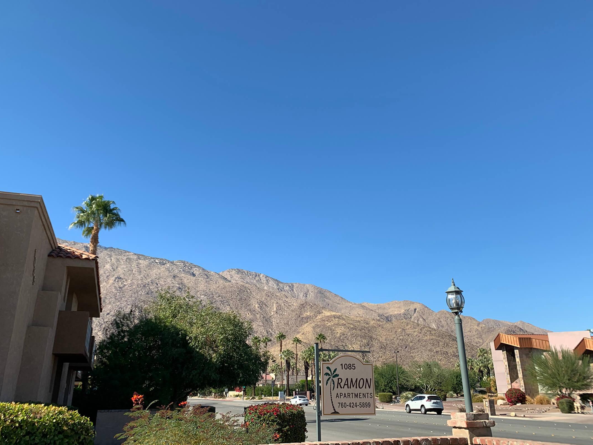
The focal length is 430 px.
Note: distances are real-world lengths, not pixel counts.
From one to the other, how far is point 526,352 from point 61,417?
48.2m

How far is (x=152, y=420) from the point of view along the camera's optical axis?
8.20 meters

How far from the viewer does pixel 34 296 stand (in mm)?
13687

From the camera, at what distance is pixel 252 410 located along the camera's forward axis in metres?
13.4

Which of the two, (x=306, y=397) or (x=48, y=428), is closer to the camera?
(x=48, y=428)

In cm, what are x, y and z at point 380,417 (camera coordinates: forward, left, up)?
(3200, -622, -1439)

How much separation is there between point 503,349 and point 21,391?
47235 millimetres

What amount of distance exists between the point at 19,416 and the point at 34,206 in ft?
24.5

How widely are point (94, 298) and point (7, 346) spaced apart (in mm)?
9919

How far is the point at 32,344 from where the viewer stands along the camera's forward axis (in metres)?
13.2

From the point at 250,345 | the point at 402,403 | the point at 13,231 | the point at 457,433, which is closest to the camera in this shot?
the point at 457,433

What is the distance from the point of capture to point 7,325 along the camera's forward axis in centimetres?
1154

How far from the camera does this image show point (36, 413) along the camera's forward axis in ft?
24.2

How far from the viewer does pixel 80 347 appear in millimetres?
15576

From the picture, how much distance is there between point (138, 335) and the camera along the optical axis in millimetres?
22493

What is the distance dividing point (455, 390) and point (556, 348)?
28988mm

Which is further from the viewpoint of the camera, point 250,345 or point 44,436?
point 250,345

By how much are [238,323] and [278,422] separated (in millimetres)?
13500

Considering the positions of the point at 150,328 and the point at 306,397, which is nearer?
the point at 150,328

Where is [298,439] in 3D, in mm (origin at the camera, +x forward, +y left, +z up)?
(13298, -55, -6653)

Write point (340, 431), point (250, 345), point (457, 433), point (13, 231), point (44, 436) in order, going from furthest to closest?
point (250, 345), point (340, 431), point (13, 231), point (457, 433), point (44, 436)

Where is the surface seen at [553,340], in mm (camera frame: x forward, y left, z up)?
(43905, -26335, -12088)

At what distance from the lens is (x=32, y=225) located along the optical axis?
12.5 meters
